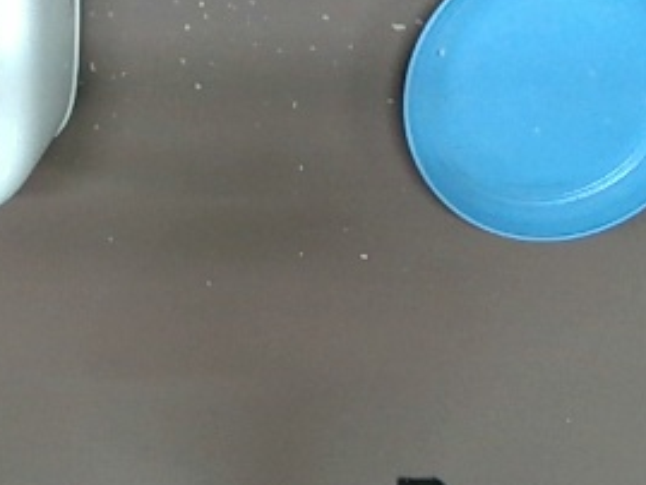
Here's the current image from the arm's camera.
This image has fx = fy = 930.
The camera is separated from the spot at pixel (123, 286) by 65.1 cm.
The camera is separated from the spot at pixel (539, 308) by 69.4 cm.
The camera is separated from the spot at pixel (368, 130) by 62.8 cm.
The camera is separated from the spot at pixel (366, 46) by 60.5 cm.
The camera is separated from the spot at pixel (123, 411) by 69.1 cm.
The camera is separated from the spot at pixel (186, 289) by 65.8 cm.
